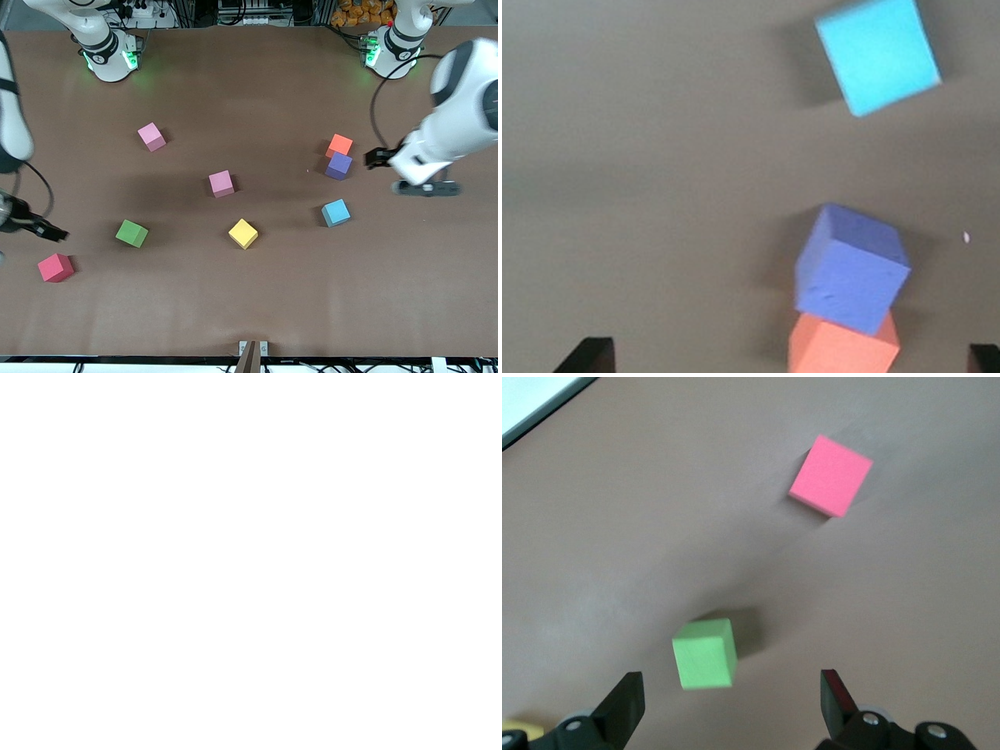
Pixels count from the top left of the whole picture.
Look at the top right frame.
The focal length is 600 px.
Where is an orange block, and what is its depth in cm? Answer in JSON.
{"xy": [843, 356], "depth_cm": 43.2}
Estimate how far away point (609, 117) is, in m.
0.427
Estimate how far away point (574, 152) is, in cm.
43.2
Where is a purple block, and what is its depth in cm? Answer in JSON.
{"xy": [853, 267], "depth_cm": 40.8}
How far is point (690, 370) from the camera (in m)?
0.496
